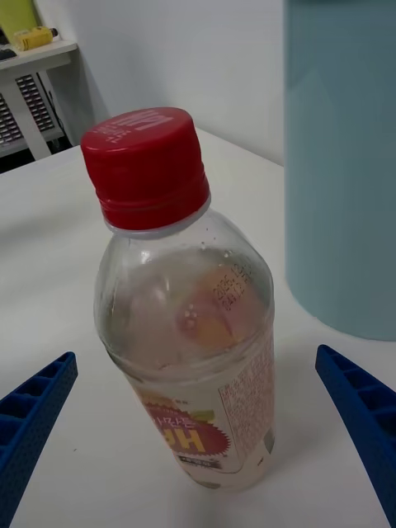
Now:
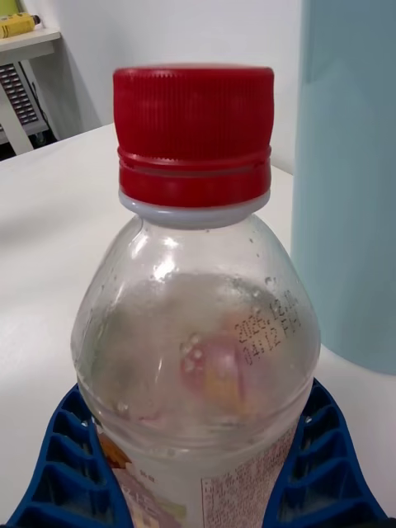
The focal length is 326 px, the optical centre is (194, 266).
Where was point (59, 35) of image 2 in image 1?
[76, 47]
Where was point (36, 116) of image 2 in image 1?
[52, 123]
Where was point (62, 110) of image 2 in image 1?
[77, 116]
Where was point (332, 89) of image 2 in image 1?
[305, 93]
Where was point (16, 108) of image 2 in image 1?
[34, 116]
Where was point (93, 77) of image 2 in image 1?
[108, 84]
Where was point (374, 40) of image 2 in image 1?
[331, 56]
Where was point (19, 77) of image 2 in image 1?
[36, 87]
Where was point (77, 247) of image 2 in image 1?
[97, 239]
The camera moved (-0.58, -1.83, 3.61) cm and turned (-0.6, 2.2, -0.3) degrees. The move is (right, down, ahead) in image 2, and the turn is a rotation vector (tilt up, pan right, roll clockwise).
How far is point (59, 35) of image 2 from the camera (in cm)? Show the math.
Same point in image 1: (76, 47)
Lens distortion: too large to triangulate
Estimated depth: about 115.2 cm
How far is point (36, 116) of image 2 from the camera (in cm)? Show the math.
Same point in image 1: (52, 123)
Lens distortion: small
With the camera's turn undone = (52, 123) rotated by (0.6, -2.2, 0.3) degrees = (37, 116)
Disparity in x = 37 - 36 = 1 px, too small to triangulate
Estimated depth: about 284.3 cm
